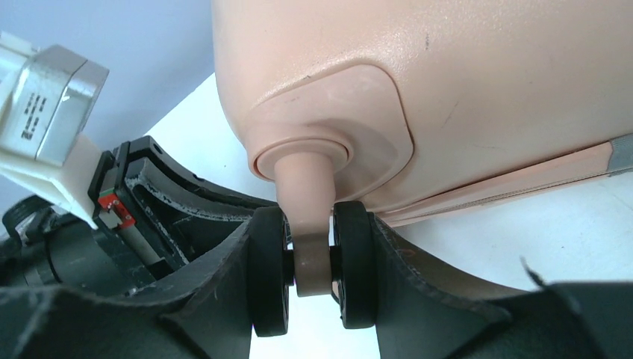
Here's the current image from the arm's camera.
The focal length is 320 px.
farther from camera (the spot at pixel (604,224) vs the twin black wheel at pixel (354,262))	the spot at pixel (604,224)
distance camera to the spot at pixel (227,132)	42.0 cm
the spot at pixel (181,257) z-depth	19.3 cm
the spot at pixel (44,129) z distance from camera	12.9 cm
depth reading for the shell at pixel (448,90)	11.8 cm
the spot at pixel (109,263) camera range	17.5 cm
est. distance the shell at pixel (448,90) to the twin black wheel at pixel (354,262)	7.1 cm
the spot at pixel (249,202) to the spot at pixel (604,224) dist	27.0 cm
